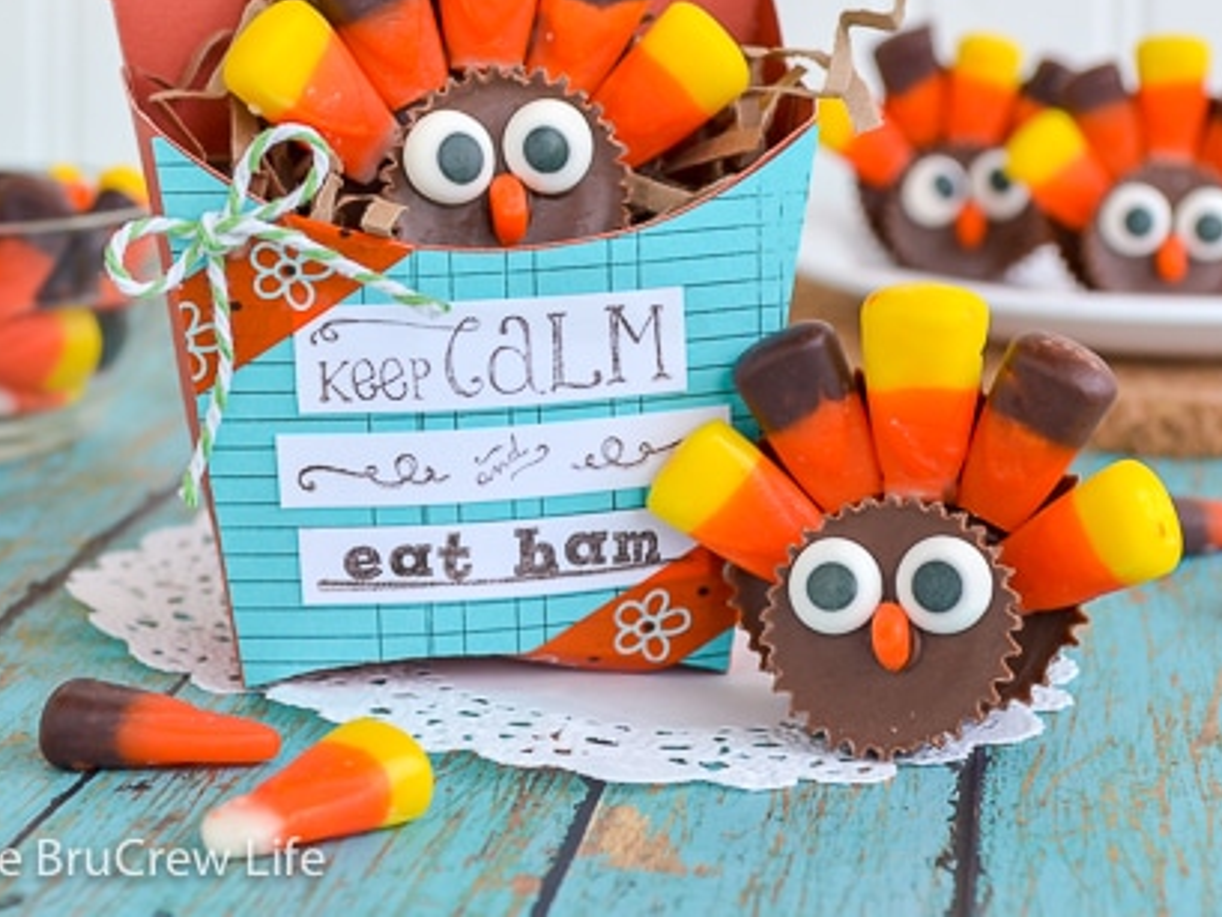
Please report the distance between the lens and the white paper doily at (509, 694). 39.1 cm
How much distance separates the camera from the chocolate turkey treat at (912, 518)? 36.8 cm
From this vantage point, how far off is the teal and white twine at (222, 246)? 37.2 cm
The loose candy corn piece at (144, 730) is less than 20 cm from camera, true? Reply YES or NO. NO
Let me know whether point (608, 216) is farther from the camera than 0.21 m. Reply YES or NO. YES
